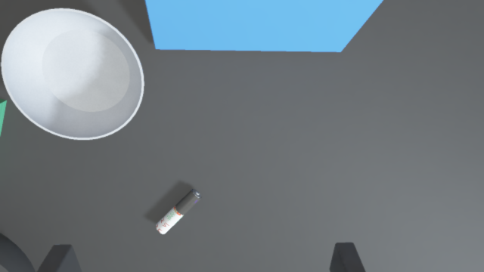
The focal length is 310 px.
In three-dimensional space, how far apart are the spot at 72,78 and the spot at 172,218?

Approx. 5.0 inches.

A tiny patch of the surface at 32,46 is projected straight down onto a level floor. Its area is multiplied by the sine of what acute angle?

Approx. 33°.

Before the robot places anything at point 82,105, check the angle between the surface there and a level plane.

Approx. 0°.

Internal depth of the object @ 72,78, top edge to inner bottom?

Approx. 0.9 inches.

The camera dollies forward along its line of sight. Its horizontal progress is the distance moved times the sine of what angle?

Approx. 23°.

